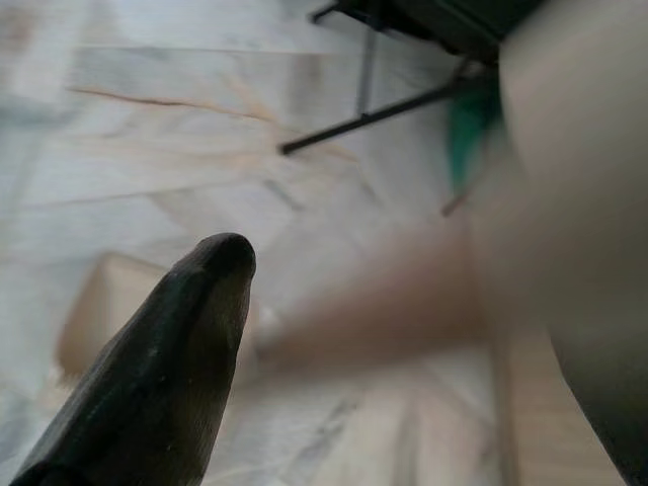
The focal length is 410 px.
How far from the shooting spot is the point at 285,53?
2.971ft

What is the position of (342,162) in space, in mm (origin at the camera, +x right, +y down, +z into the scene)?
(33, -156, 859)

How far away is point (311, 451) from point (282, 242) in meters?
0.345

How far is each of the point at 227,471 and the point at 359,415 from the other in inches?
8.93

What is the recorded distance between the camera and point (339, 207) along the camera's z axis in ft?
2.690

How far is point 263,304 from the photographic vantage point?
68.7 cm

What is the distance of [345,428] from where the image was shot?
2.195 feet

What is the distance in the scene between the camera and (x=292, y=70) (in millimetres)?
894

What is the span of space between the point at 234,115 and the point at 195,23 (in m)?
0.227

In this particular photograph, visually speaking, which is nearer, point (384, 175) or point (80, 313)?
point (80, 313)

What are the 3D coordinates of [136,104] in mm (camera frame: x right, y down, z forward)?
(-345, -240, 743)

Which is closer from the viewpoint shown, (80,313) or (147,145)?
(80,313)

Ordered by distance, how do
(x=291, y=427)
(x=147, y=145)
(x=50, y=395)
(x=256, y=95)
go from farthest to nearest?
(x=256, y=95)
(x=147, y=145)
(x=291, y=427)
(x=50, y=395)

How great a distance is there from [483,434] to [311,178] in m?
0.600

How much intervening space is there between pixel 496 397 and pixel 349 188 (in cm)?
51.7

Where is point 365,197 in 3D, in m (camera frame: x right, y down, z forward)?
(0.079, -0.081, 0.850)

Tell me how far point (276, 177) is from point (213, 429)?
73.0cm

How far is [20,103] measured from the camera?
0.685m

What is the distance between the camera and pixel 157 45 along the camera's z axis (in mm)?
794

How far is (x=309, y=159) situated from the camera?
32.66 inches

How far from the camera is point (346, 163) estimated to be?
0.863m

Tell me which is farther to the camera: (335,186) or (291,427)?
(335,186)

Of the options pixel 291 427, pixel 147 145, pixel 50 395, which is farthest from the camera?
pixel 147 145
